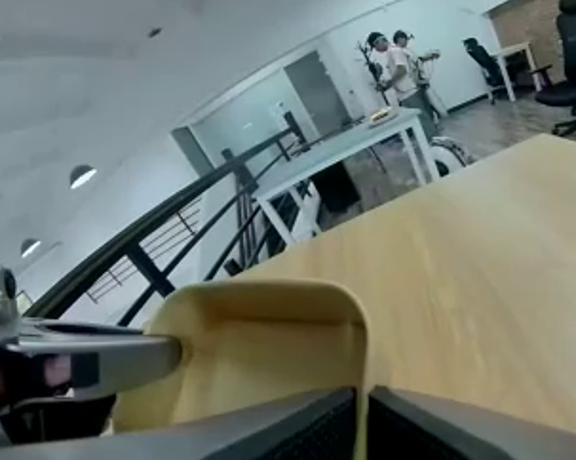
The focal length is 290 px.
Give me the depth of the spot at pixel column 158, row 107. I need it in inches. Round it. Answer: 190 inches
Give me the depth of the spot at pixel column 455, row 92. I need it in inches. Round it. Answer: 151 inches
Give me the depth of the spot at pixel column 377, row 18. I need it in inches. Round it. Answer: 145 inches
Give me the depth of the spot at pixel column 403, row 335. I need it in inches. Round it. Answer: 10 inches
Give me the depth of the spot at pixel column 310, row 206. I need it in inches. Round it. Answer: 122 inches
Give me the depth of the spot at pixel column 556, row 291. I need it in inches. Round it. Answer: 7 inches
